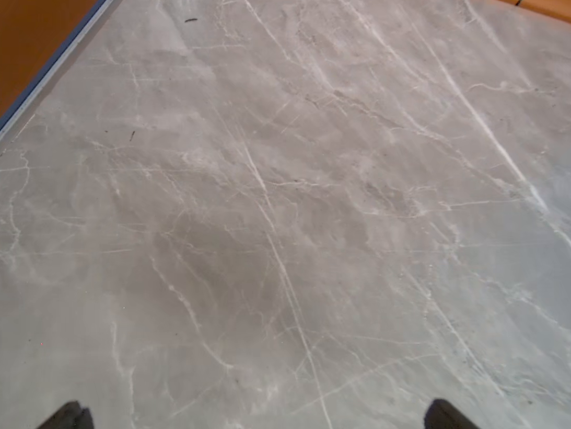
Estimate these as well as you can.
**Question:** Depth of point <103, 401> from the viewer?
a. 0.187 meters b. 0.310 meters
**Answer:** a

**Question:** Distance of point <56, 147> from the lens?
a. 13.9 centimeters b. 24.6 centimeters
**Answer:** b

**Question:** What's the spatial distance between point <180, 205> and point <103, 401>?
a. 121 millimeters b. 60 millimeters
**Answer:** a

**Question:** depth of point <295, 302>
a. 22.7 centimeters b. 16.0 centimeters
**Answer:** a

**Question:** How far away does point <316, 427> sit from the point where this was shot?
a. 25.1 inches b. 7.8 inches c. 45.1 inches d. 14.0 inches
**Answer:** b

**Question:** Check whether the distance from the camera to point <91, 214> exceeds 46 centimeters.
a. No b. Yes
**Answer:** a

